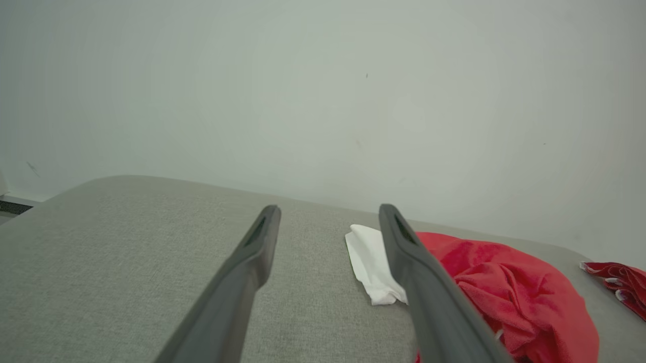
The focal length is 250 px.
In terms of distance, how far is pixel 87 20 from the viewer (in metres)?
0.510

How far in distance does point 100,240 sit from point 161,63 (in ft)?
1.582

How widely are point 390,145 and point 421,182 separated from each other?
0.150 m

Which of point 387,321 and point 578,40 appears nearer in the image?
point 387,321

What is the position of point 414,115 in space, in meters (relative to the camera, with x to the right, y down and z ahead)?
(0.237, -0.203, 0.640)

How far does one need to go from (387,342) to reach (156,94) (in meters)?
0.702

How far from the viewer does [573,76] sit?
0.620 metres

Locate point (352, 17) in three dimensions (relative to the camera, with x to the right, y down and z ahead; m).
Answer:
(0.066, -0.398, 0.548)

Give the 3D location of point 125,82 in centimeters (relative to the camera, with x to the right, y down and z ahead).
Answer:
(-47.6, -26.5, 57.1)

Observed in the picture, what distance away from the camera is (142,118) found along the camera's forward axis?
60.8 cm

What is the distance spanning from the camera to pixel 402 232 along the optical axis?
8.9 cm

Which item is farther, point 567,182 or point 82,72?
point 567,182

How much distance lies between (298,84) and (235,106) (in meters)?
0.165

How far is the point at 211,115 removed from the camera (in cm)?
61.3

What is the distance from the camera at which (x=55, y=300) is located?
19.3cm

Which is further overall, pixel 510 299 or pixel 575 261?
pixel 575 261

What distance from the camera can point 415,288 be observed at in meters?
0.071

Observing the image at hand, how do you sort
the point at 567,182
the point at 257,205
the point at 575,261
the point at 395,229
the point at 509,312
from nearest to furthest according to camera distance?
the point at 395,229, the point at 509,312, the point at 257,205, the point at 575,261, the point at 567,182

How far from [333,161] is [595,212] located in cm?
92.4

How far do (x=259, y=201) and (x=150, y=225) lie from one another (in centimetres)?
15.9

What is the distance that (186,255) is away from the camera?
0.263 metres

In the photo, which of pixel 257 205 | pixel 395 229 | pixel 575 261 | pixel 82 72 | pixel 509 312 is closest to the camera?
pixel 395 229

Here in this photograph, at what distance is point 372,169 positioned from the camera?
2.273ft
